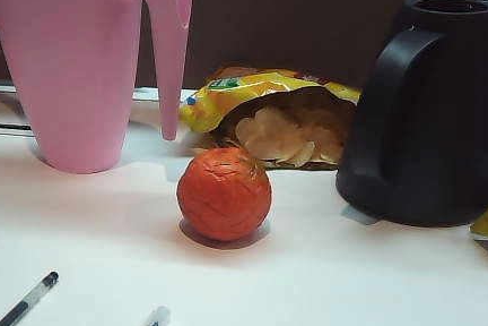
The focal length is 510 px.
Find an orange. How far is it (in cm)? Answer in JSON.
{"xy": [224, 187], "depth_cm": 37.7}
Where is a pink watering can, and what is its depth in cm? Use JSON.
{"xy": [66, 8], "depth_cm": 41.6}
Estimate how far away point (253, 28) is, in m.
0.63
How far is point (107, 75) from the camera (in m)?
0.46
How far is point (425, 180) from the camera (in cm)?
41.2
